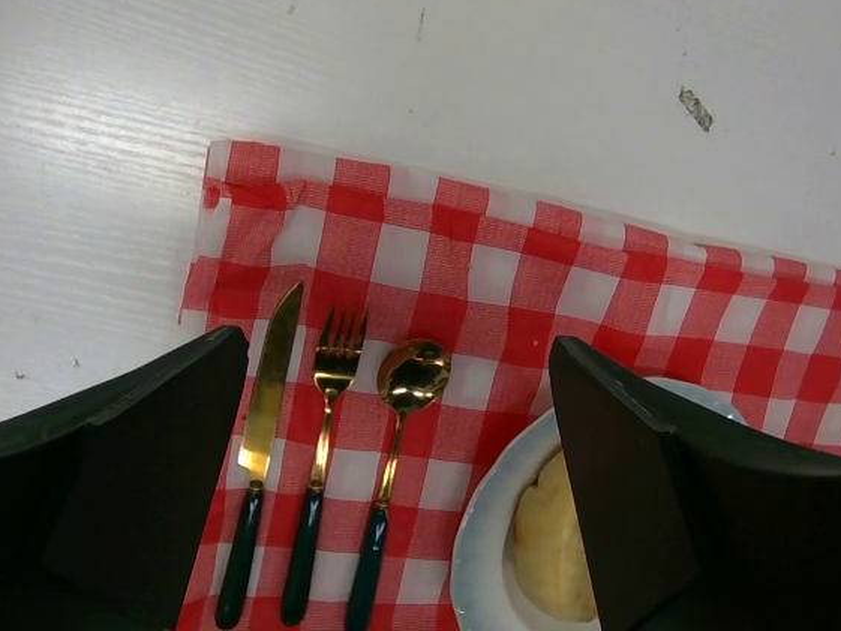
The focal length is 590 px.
**right of the claw: the knife near (279, 337)? Reply YES or NO.**
NO

**Is the fingertip distance to the bread near (553, 577) shorter than 6 in? Reply YES or NO.**
NO

**how far ahead along the gripper direction is the knife near (279, 337)
Give it in inches. Reply in plain English.**
3.4 in ahead.

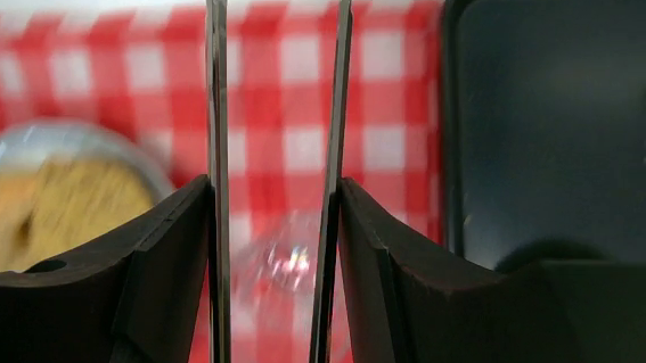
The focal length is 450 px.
**right of the claw: the tray near (544, 44)? Reply YES or NO.**
YES

**how far ahead along the gripper direction is the tray near (544, 44)
Give it in inches. Reply in plain English.**
6.1 in ahead.

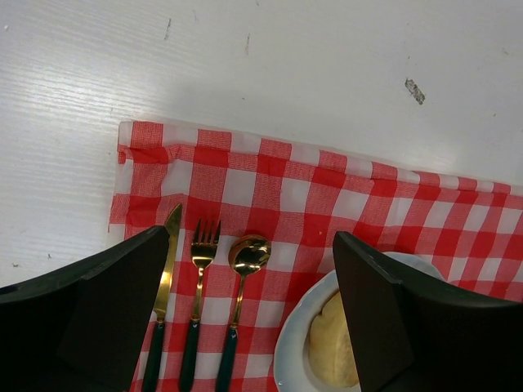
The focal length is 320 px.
**right of the claw: the bread near (331, 357)? Reply YES or NO.**
YES

**how far ahead along the gripper direction is the knife near (173, 222)
Give it in inches. Reply in plain English.**
3.1 in ahead.

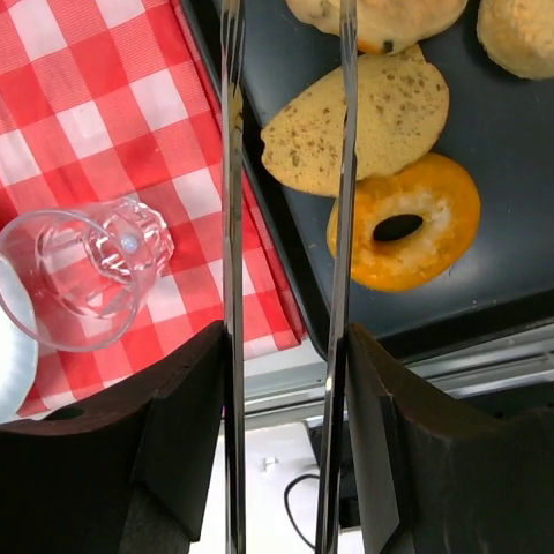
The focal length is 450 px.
**right of the claw: the bread near (538, 39)? Reply YES or NO.**
YES

**how far ahead along the gripper direction is the bread near (538, 39)
Give it in inches. Reply in plain English.**
6.8 in ahead.

